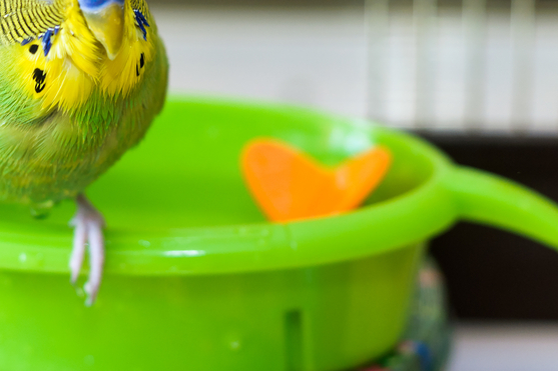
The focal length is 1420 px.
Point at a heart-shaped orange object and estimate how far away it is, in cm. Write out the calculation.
Location: (308, 180)
Opposite edges: (244, 178), (379, 182)
Span in pixels = sqrt((379 - 244)^2 + (182 - 178)^2) = 135 px
Real span: about 3.8 cm
Depth = focal length * real span / span in pixels = 1420 * 3.8 / 135 = 40.0 cm
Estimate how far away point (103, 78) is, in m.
0.282
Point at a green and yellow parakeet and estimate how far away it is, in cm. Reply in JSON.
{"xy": [25, 75], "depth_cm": 28.3}
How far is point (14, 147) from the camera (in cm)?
29.3
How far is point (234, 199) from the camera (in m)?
0.431
